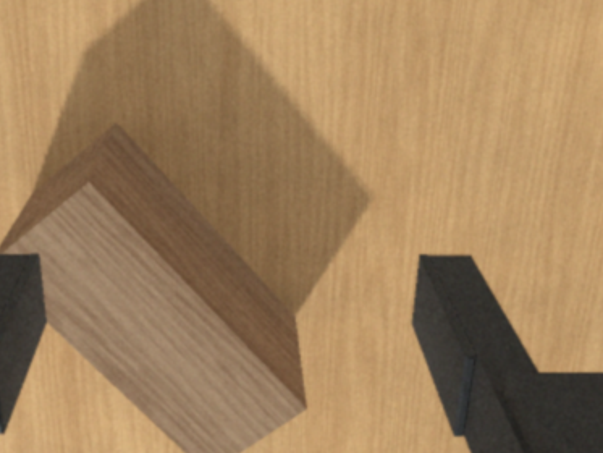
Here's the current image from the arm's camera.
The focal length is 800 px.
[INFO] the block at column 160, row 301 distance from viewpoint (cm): 24.3
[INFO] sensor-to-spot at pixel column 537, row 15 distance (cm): 27.3
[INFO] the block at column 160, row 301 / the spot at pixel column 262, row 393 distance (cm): 4.6
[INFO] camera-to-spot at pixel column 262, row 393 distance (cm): 25.9
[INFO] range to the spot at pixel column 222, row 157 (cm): 28.6
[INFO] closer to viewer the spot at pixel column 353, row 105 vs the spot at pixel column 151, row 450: spot at pixel column 353, row 105
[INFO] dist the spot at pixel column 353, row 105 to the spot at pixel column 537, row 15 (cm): 6.7
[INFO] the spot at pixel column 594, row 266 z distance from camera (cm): 31.5
